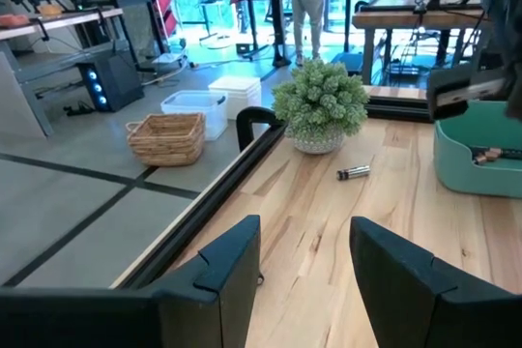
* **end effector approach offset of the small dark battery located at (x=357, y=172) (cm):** 34.5
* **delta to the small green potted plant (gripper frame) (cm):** 4.7 right, 0.4 up and 36.4 forward
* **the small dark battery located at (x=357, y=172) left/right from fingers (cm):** 10.4 right
